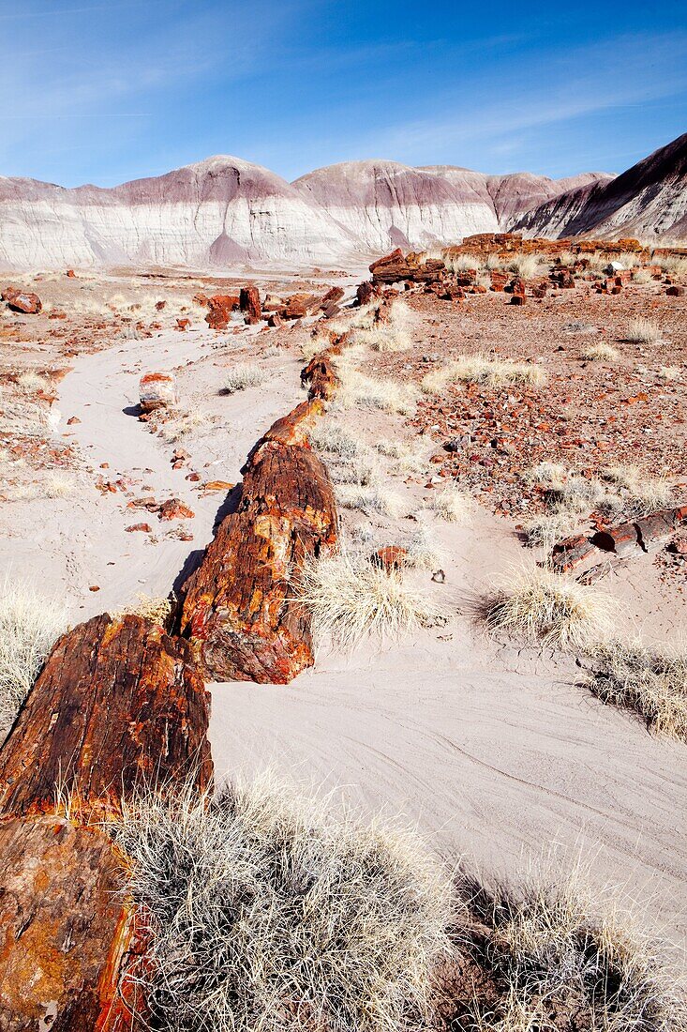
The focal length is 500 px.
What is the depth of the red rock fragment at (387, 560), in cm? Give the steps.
Edge pixels: (370, 558), (407, 558)
True span ≈ 37.5 cm
Span in the image = 407 − 370 = 37 px
Depth = focal length × true span ÷ span in the image = 500 × 37.5 ÷ 37 = 506.8 cm
